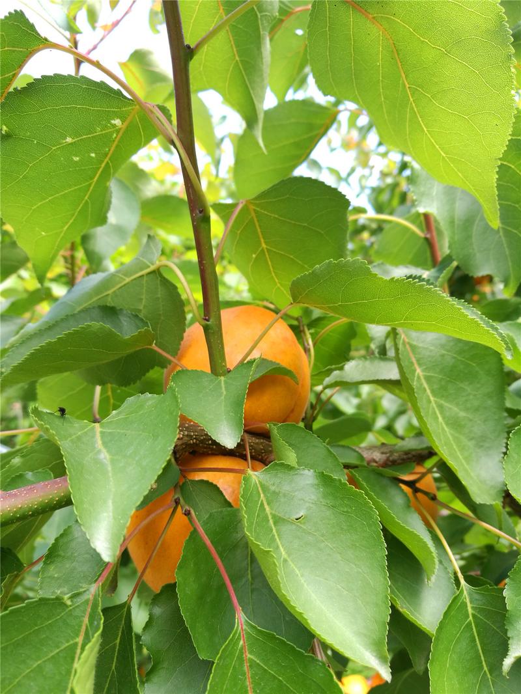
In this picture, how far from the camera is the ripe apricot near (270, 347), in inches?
approximately 13.2 inches
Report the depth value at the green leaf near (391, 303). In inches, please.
approximately 11.2 inches
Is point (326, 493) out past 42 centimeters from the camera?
no
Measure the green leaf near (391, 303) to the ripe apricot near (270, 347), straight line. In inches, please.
approximately 2.5 inches
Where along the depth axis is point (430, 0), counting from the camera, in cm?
approximately 30.7 centimeters
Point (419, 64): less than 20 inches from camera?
yes
